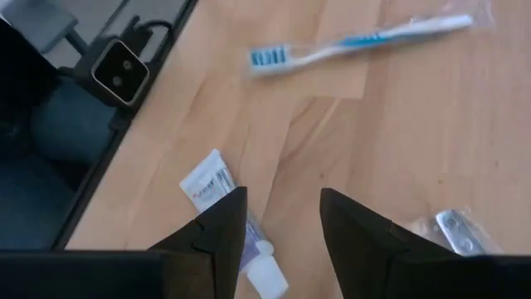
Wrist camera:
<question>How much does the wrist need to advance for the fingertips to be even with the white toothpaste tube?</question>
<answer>60 mm</answer>
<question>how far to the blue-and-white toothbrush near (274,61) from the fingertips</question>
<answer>133 mm</answer>
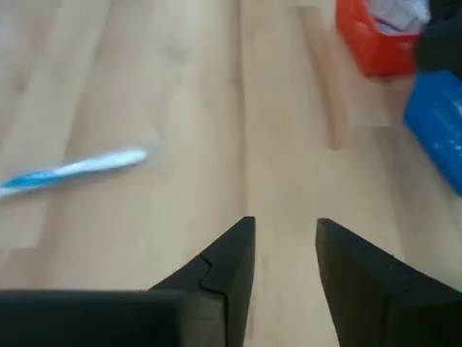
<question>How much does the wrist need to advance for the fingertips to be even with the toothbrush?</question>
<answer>102 mm</answer>
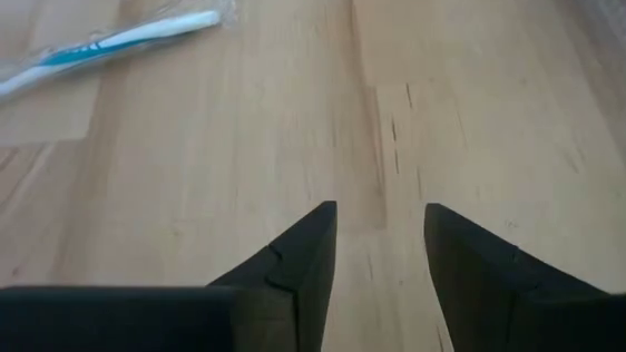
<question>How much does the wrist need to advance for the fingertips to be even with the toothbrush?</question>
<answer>93 mm</answer>
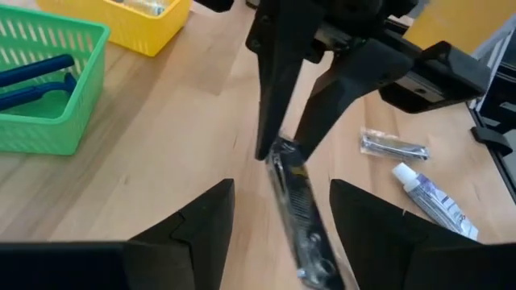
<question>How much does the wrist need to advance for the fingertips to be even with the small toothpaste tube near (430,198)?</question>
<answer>131 mm</answer>
